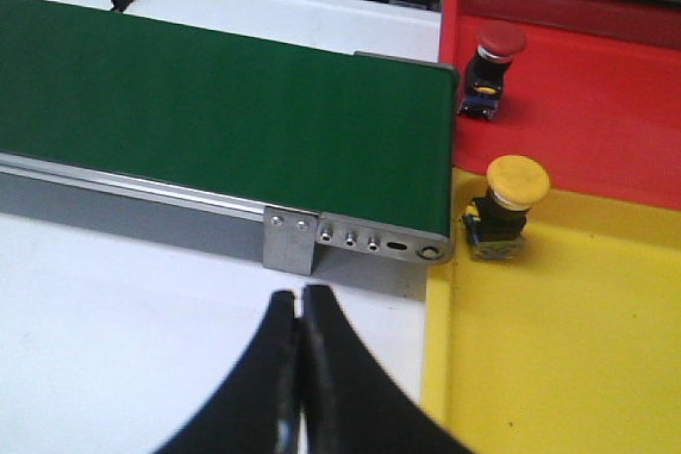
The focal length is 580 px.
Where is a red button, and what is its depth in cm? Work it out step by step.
Position in the image: (500, 37)
Edges: (479, 38), (525, 38)
Apparent span = 525 − 479 = 46 px
Physical span ≈ 3.5 cm
Distance = focal length × physical span / apparent span = 580 × 3.5 / 46 = 44.1 cm
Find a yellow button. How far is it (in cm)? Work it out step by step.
Position in the image: (519, 181)
Edges: (505, 156), (531, 204)
Apparent span = √((531 − 505)² + (204 − 156)²) = 55 px
Physical span ≈ 3.5 cm
Distance = focal length × physical span / apparent span = 580 × 3.5 / 55 = 36.9 cm
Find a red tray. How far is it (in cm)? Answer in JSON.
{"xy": [591, 106], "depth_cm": 51.5}
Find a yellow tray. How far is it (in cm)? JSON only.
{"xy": [554, 368], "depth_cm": 36.3}
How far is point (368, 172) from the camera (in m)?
0.369
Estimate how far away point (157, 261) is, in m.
0.399
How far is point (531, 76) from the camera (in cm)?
53.7
